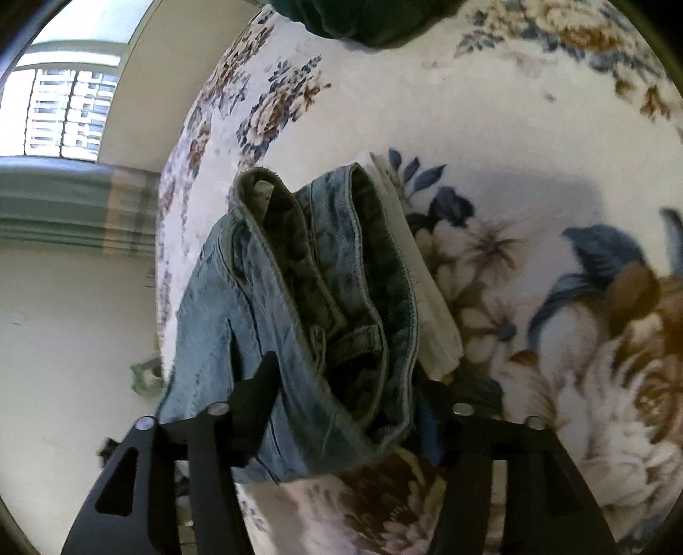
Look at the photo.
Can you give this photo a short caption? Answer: Folded denim lies between gripper fingers on a flowery fabric surface.
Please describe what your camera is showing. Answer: My two dark gripper fingers are at a bundled blue denim garment on a cream fabric with a floral print, with a pale wall, a curtain and a bright window at the left.
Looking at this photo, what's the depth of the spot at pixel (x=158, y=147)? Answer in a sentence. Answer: I'd say 1.237 metres.
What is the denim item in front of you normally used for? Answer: It looks like a piece of clothing, so it is normally worn.
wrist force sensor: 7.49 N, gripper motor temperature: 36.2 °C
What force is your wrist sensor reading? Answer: 7.49 N
